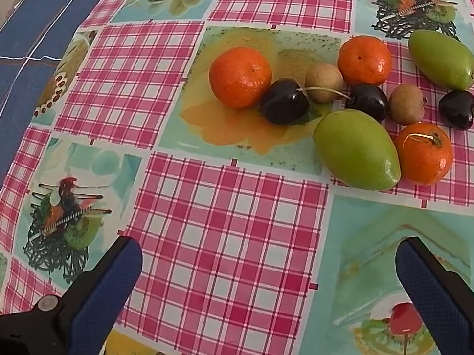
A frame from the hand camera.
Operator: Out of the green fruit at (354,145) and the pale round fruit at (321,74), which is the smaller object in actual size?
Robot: pale round fruit
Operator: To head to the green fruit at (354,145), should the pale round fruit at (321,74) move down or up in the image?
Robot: down
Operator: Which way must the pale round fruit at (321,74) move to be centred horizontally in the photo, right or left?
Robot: left
